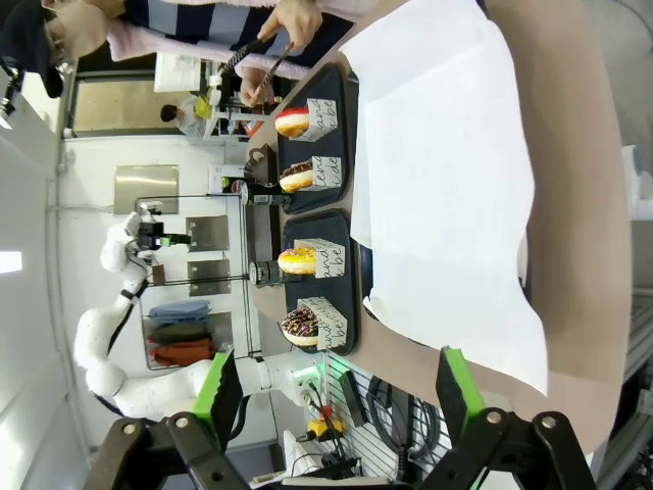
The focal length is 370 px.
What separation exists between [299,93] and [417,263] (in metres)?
0.51

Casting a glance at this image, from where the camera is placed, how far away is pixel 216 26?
0.64 metres

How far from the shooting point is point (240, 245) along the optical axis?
14.040ft

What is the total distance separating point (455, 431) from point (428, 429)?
0.65 m

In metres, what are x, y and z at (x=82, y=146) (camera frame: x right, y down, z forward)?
(-2.824, -1.218, 3.480)

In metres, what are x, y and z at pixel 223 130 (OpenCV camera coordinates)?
(-0.948, -1.120, 3.179)

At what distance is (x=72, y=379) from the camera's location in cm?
347.3

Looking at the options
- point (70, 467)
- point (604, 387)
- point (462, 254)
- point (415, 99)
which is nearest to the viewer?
point (604, 387)

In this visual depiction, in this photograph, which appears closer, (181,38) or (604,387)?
(604,387)

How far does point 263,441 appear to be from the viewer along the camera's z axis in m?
4.31

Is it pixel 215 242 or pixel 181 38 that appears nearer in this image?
pixel 181 38

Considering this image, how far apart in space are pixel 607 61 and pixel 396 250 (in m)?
0.92

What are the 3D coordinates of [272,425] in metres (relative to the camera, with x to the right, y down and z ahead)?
(-0.695, 2.211, 4.345)

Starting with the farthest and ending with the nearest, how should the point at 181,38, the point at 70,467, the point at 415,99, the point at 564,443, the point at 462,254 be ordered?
the point at 70,467
the point at 181,38
the point at 415,99
the point at 462,254
the point at 564,443

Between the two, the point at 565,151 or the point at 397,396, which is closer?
the point at 565,151

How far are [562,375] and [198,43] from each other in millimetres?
852

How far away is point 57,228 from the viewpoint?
342.0 centimetres

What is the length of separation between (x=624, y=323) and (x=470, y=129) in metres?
0.25

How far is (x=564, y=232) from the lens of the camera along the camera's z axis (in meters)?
0.28

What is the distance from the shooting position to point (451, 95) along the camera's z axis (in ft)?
1.24

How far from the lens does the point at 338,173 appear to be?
2.092ft

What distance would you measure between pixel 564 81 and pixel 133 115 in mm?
4414

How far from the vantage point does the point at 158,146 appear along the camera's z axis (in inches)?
151.33
